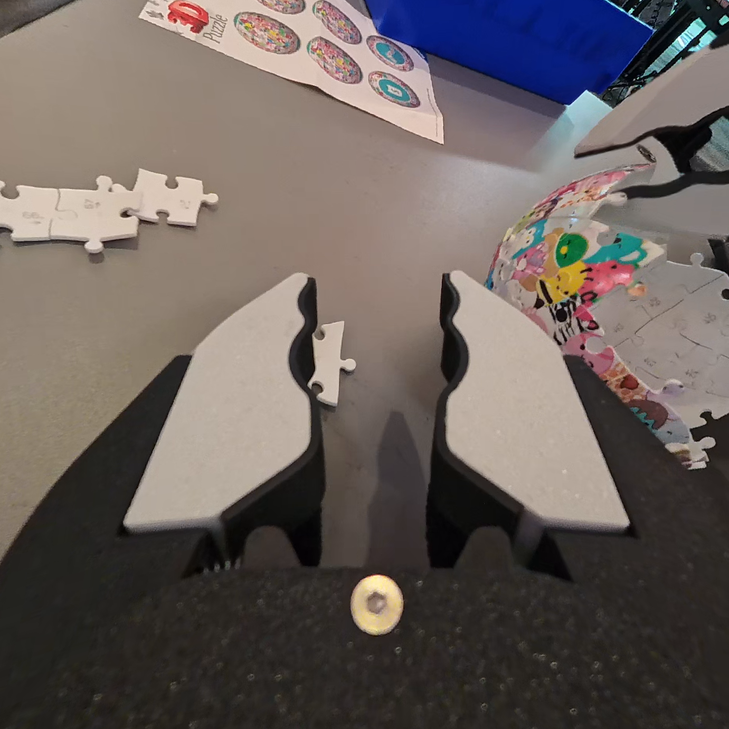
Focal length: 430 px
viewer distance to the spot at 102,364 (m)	0.153
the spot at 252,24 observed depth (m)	0.271
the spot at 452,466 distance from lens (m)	0.071
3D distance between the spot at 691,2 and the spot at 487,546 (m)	3.820
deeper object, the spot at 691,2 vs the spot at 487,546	spot at 691,2
